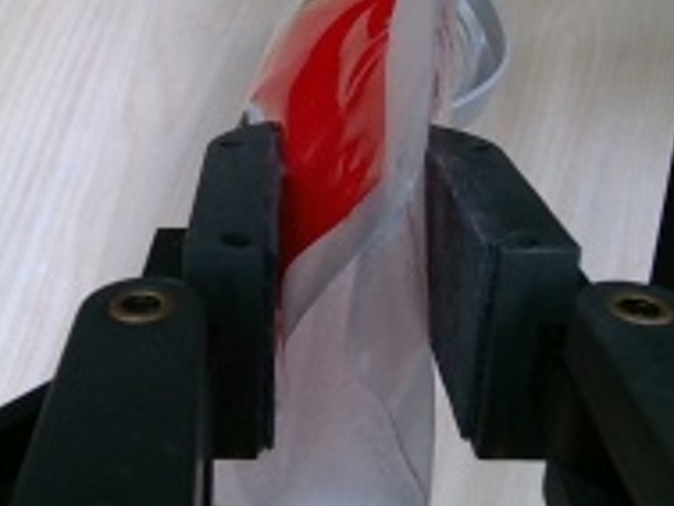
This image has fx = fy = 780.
The point at [654, 162] is at a depth of 38.5 cm.
From the viewpoint of this photo, the point at [426, 155] is 10.9 cm away.
The range from the camera to the point at [490, 354] is 8.8 cm.
Straight-line distance, the point at [426, 155] to the point at [212, 8]: 31.9 cm.
For the point at [397, 197] versus the point at [212, 8], closer to the camera is the point at [397, 197].
The distance between the lens and the point at [333, 233] is 10.1 cm.
The estimated depth of the point at [397, 279] from the camera is 10.2 cm.
